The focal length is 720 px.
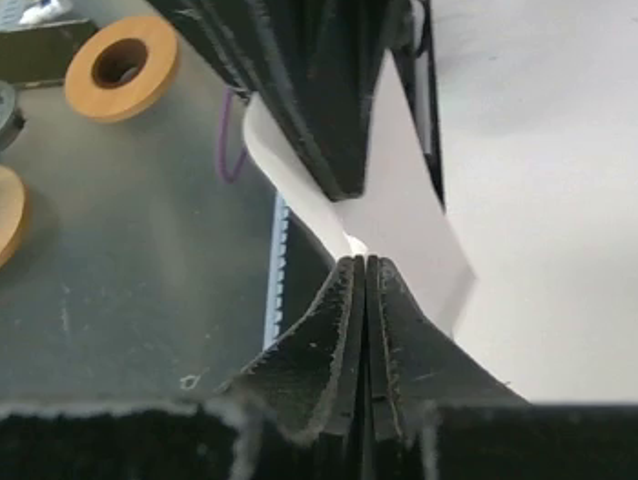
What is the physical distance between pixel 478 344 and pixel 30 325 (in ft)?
1.238

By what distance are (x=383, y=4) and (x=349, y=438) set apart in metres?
0.156

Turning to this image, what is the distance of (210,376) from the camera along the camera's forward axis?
54.6 cm

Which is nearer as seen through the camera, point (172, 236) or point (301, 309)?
point (301, 309)

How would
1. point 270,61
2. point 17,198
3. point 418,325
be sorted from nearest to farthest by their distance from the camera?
point 418,325 → point 270,61 → point 17,198

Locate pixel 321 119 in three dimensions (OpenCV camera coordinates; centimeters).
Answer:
(0.1, -3.2, 19.0)

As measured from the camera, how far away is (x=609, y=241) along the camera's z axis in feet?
1.596

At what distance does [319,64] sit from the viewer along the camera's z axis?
0.188m

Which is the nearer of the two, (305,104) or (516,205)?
(305,104)

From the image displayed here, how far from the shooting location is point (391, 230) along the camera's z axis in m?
0.223

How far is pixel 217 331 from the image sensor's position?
56.1cm

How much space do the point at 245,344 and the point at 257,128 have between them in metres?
0.374

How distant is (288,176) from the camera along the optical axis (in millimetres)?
200

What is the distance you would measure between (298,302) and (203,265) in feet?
0.306

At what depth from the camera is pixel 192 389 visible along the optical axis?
21.48 inches

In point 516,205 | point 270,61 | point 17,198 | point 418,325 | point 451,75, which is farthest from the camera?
point 17,198

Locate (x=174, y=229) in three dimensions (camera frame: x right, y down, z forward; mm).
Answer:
(-122, -10, 618)

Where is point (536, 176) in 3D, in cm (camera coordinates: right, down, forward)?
(16.4, -4.8, 52.6)

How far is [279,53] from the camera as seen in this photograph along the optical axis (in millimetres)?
175

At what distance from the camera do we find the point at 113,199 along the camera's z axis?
65.5 cm

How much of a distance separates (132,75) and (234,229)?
209 mm

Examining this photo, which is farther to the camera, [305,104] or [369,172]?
[369,172]

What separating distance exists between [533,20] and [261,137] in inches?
18.42
